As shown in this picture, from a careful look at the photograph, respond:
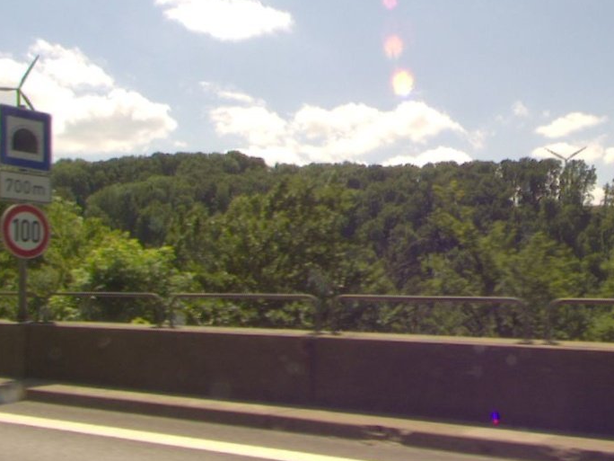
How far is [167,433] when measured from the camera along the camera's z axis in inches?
341

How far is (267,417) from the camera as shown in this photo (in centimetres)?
874

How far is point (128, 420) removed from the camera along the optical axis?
9516 millimetres

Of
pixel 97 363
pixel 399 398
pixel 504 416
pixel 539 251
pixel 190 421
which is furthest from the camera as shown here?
pixel 539 251

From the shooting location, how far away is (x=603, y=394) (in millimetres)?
7087

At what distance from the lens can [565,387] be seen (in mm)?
7340

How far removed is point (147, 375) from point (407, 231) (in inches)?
372

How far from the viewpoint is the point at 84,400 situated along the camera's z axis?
34.8 ft

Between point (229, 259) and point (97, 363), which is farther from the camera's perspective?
point (229, 259)

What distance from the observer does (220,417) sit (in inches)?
359

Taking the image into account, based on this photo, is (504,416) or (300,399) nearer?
(504,416)

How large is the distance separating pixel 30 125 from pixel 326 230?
6148 mm

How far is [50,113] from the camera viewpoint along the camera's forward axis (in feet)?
45.4

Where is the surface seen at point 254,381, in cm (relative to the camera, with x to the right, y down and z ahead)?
(-54, 158, 974)

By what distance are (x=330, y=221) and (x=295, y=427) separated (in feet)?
31.4

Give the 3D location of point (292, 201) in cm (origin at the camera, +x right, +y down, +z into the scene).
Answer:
(-24, -57, 1854)

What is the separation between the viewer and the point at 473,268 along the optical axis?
18.0 m

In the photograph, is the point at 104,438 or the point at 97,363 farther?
the point at 97,363

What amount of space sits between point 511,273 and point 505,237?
0.75m

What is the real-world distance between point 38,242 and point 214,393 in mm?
4587

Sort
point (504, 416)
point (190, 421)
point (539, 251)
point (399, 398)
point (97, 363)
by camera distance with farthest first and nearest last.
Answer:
point (539, 251), point (97, 363), point (190, 421), point (399, 398), point (504, 416)

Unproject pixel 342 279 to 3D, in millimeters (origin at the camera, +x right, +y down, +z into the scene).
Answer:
(746, 928, 17591)

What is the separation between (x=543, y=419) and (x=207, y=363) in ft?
13.8
